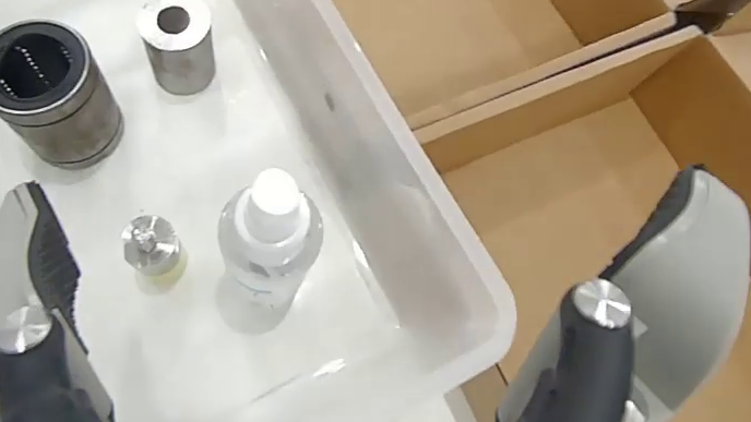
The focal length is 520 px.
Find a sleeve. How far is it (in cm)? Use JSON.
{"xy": [177, 47], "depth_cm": 26.7}
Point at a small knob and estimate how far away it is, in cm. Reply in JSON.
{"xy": [152, 246], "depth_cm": 23.2}
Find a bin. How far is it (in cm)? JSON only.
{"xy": [331, 76], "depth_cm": 24.9}
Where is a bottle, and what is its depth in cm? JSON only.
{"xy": [267, 250], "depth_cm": 17.4}
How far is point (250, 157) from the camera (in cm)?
30.3
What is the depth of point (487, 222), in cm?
30.4
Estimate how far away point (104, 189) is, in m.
0.283
